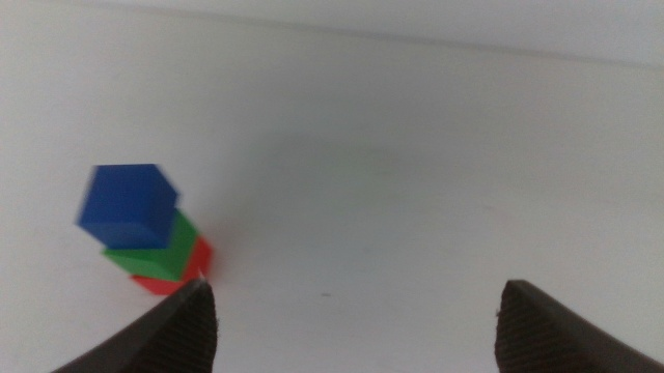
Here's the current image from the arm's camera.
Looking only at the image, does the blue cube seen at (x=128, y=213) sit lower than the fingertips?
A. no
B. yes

A

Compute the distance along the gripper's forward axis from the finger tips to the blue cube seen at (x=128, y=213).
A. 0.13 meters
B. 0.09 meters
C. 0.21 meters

C

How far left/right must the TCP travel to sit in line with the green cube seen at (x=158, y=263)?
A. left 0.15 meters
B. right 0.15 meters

A

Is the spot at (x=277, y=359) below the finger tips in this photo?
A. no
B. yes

B

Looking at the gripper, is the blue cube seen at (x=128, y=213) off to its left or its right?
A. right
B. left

B

